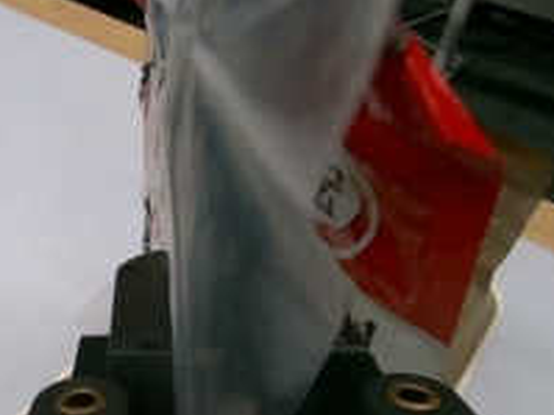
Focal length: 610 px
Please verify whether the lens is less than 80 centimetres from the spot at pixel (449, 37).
No.
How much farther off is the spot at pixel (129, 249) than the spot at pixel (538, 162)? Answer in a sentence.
The offset in depth of the spot at pixel (129, 249) relative to the spot at pixel (538, 162) is 15 centimetres.
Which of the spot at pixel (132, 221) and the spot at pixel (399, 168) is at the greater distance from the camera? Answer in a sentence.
Looking at the spot at pixel (132, 221) and the spot at pixel (399, 168), the one further back is the spot at pixel (132, 221).
